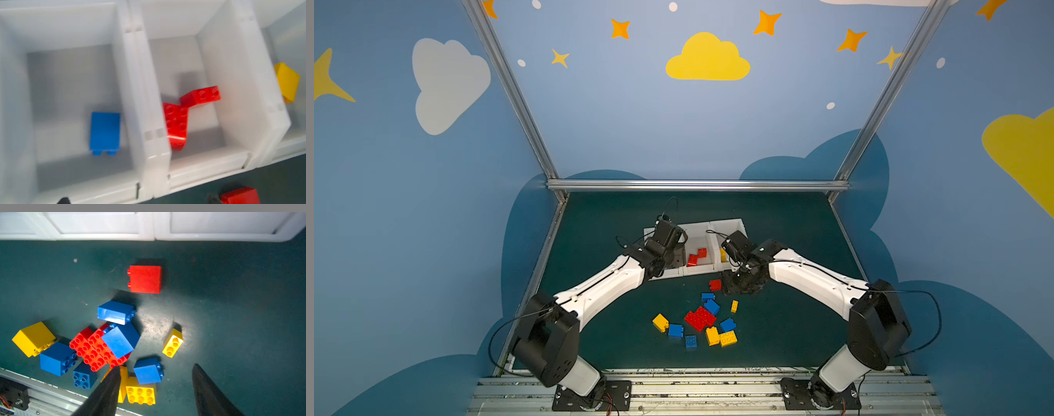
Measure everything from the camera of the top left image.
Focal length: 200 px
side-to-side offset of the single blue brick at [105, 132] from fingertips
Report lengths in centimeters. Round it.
Left: 3 centimeters
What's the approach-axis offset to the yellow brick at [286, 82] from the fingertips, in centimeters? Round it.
16 centimeters
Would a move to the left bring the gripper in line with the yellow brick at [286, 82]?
No
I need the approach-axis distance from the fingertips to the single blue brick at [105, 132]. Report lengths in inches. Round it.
4 inches
